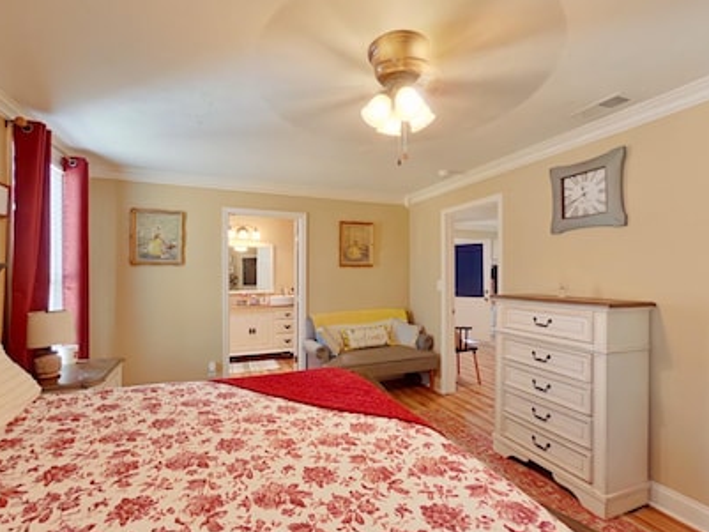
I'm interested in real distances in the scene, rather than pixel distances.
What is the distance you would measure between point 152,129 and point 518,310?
279 cm

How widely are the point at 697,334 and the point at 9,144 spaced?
157 inches

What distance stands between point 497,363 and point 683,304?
1.14 m

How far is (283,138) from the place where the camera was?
276cm

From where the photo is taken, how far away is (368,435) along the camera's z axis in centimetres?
135

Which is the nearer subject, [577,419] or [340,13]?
[340,13]

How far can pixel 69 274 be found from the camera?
2.96 metres

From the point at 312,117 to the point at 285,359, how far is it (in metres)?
4.23

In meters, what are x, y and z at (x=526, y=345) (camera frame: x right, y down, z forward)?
(1.14, 0.54, 2.60)

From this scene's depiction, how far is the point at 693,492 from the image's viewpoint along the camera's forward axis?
2.05 m

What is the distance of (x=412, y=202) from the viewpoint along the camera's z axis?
4811 mm

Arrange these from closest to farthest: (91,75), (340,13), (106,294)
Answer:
(340,13)
(91,75)
(106,294)

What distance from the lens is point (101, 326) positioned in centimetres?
351

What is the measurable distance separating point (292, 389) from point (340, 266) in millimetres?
2788

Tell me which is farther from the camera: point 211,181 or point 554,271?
point 211,181

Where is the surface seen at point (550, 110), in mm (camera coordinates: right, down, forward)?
(1153, -917, 2331)

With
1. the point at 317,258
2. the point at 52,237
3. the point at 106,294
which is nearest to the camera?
the point at 52,237

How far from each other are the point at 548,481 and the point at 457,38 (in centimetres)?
258

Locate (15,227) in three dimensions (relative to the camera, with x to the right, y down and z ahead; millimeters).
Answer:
(-1985, -224, 2187)

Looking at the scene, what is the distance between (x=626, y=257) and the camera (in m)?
2.41

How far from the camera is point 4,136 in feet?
7.13

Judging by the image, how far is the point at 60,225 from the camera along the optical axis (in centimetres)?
294

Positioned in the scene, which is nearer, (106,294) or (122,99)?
(122,99)
